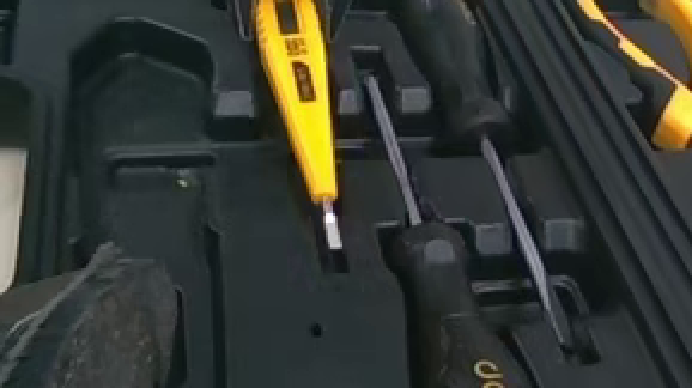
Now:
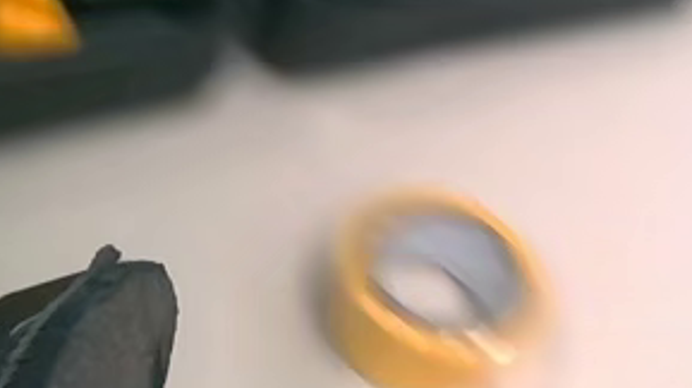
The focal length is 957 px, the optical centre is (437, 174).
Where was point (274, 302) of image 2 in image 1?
out of view
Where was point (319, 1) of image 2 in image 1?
out of view
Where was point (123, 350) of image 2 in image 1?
on the gripper
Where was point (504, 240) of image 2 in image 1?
out of view
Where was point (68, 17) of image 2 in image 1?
out of view
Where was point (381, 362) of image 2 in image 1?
out of view
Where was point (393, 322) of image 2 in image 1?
out of view
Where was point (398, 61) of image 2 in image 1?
out of view
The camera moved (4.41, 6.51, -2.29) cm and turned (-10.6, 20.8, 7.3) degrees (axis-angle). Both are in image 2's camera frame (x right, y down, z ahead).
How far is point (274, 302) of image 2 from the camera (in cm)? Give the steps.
Same point in image 1: out of view, so can't triangulate
Estimated depth ≈ 20.7 cm
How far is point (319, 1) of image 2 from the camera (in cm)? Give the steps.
Same point in image 1: out of view, so can't triangulate
Estimated depth ≈ 24.1 cm
